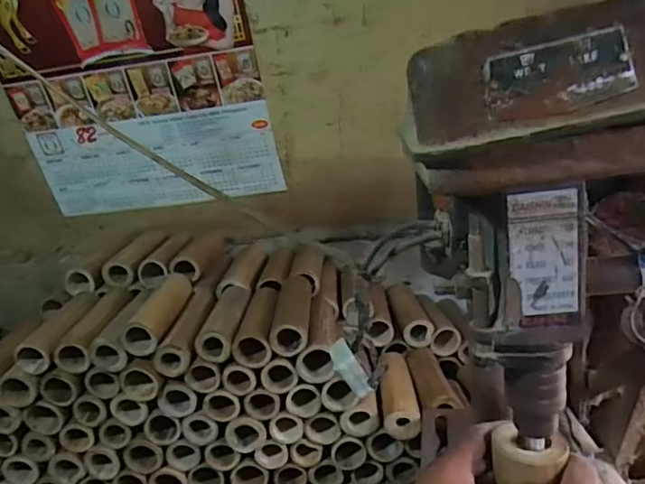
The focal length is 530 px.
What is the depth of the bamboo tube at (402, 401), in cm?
83.1
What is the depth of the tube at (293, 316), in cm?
82.3
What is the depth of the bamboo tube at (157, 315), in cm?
82.1
